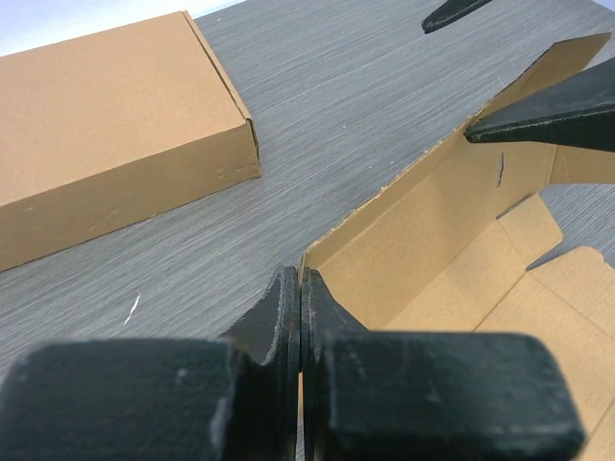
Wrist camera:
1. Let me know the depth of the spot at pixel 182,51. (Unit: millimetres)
345 mm, roughly.
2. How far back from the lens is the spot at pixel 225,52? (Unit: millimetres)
It's roughly 444 mm from the lens.
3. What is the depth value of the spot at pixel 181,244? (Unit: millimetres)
The depth is 310 mm.
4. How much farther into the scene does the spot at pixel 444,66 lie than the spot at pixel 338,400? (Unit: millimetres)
The gap is 400 mm.
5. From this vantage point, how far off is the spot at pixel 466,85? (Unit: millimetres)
Somewhere near 413 mm.
